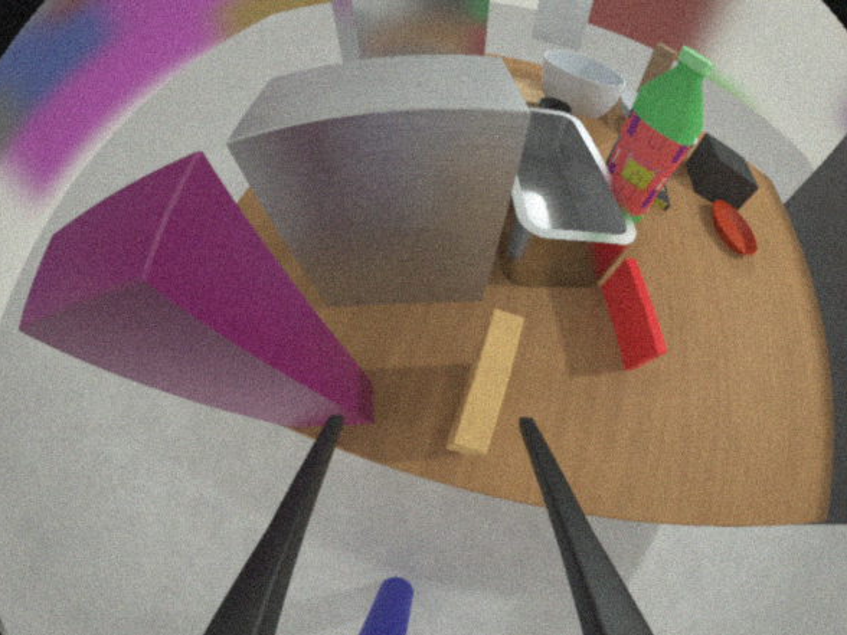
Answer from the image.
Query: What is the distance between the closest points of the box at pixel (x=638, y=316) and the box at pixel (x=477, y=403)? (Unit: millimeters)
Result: 120
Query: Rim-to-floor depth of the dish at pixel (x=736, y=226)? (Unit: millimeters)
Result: 17
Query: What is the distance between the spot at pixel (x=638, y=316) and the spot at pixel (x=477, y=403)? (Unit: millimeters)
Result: 171
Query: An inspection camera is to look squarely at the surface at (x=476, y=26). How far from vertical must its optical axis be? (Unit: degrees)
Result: 90
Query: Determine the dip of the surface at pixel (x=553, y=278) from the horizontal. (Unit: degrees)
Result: 90
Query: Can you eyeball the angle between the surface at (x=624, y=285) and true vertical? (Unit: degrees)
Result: 0
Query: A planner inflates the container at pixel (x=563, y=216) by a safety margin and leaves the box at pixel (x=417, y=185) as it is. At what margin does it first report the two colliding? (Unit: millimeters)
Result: 20
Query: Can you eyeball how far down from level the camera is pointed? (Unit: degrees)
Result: 66
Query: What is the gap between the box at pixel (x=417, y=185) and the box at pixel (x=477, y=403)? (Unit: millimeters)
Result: 54
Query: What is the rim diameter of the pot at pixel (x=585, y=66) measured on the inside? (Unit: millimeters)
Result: 129
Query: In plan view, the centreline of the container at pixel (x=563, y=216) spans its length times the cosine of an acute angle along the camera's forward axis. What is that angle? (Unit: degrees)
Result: 3
